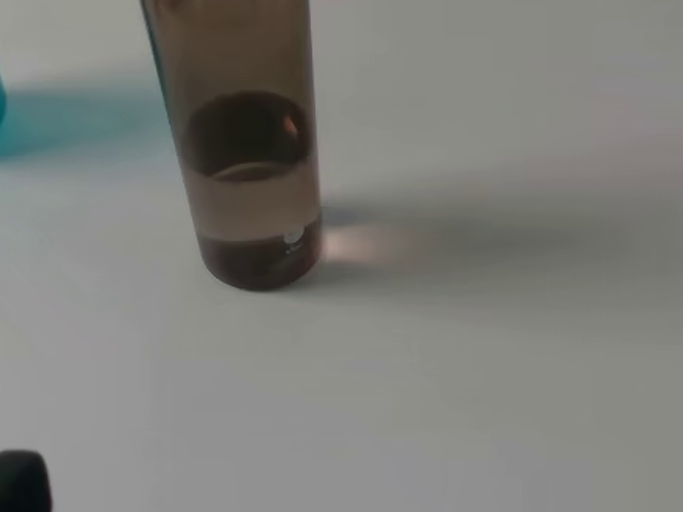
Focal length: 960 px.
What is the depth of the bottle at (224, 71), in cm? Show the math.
Physical size ≈ 5.8 cm
Edges: (158, 75), (311, 66)
Size in pixels = √((311 − 158)² + (75 − 66)²) = 153 px
Distance from the camera = focal length × physical size / size in pixels = 960 × 5.8 / 153 = 36.4 cm
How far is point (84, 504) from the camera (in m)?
0.38
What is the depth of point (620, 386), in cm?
43.0
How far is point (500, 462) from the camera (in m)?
0.40
